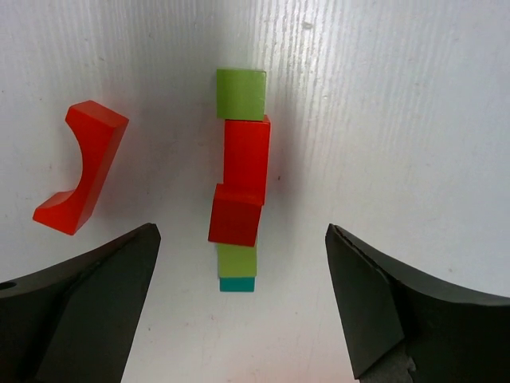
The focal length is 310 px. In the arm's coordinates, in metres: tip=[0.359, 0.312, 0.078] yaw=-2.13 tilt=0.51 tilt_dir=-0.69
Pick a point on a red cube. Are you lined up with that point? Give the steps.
Red cube: pixel (236, 214)
Spot straight below the gripper: (241, 220)
Gap right in the picture ≈ -0.002 m
Gap up in the picture ≈ 0.003 m
Picture right, in the arm's axes = (cos(yaw), sin(yaw)) = (cos(-2.13), sin(-2.13)) = (-0.531, -0.848)
Picture up, in the arm's axes = (-sin(yaw), cos(yaw)) = (0.848, -0.531)
Move = gap right × picture right + gap up × picture up = -0.002 × (-0.531, -0.848) + 0.003 × (0.848, -0.531) = (0.004, 0.000) m
Goal = tip + move = (0.359, 0.312) + (0.004, 0.000) = (0.363, 0.312) m
Distance to move = √(0.004² + 0.000²) = 0.004 m
Lined up (within 0.02 m)? 0.004 < 0.02, so yes
